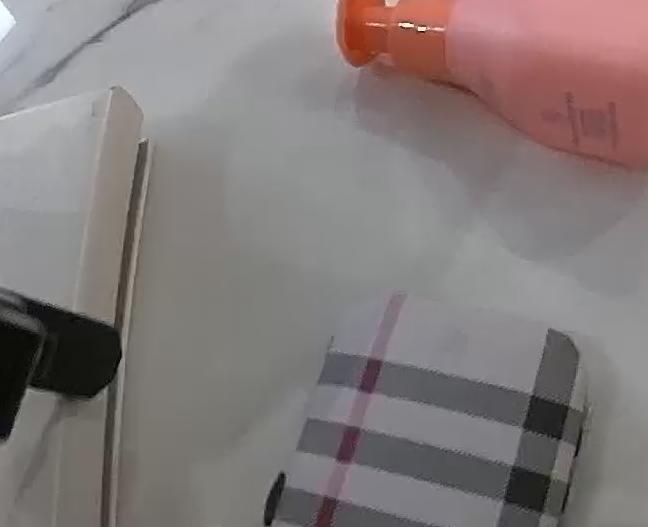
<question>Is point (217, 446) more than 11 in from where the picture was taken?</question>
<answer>No.</answer>
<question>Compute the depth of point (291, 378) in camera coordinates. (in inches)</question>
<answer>7.6</answer>
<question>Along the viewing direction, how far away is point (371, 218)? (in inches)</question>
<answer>8.2</answer>
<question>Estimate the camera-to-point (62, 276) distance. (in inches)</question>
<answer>7.1</answer>
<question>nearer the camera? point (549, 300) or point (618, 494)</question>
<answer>point (618, 494)</answer>
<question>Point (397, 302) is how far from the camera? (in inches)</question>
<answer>6.7</answer>
